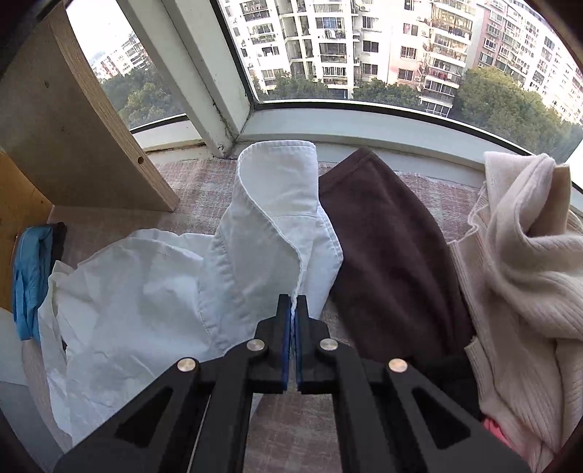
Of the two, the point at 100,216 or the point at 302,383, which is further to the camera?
the point at 100,216

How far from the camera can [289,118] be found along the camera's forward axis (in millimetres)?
234

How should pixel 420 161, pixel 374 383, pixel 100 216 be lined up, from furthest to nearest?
pixel 100 216
pixel 420 161
pixel 374 383

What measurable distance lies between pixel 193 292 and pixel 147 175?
127 mm

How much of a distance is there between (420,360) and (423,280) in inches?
2.50

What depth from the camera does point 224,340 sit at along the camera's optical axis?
6.06 inches

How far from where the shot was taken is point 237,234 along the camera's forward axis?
14.1 centimetres

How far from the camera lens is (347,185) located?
20.0 centimetres

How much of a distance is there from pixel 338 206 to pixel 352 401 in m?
0.168

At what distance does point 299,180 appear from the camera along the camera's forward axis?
16.1cm

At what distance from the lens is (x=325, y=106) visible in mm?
231

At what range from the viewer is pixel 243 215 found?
135mm

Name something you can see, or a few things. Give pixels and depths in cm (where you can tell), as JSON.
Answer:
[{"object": "collar", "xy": [277, 204], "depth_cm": 15.9}, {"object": "wooden panel", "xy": [73, 138]}]

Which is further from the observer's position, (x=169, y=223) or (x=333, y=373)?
(x=169, y=223)

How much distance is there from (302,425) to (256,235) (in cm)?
16.2

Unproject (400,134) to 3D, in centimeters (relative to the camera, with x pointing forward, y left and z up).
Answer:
(20.4, -12.1, 12.2)

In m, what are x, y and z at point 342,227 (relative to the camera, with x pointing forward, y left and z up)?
(0.190, -0.045, 0.015)

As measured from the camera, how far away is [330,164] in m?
0.221
